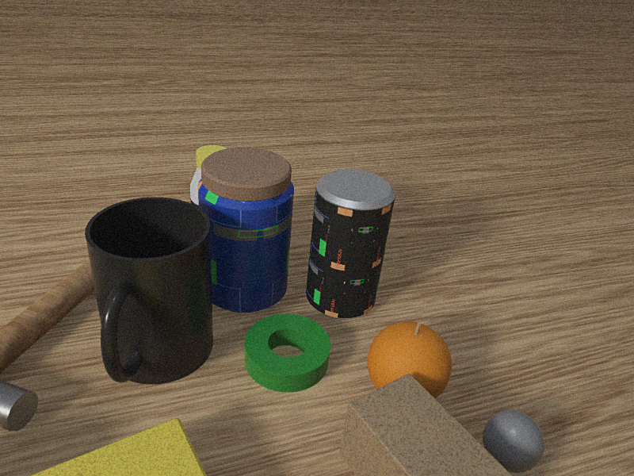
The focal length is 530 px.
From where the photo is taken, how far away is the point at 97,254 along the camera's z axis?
0.347 meters

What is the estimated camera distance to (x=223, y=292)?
18.19 inches

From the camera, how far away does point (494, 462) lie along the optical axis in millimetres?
312

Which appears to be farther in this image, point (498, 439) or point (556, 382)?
point (556, 382)

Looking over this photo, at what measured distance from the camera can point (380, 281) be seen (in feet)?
1.760

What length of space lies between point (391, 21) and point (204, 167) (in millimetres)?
1415

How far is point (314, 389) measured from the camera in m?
0.413

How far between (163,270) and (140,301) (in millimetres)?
30

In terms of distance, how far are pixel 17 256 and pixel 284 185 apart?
0.286 meters

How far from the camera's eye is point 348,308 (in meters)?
0.471

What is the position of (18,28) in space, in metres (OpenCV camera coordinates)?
(-0.676, -0.473, 1.210)

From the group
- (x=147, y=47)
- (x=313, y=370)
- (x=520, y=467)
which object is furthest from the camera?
(x=147, y=47)

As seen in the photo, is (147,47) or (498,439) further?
(147,47)

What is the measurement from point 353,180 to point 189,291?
6.49 inches

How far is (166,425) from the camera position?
336mm

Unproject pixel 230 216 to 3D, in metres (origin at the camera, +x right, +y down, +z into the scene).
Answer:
(-0.068, -0.017, 0.418)

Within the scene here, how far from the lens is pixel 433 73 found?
3.946 feet
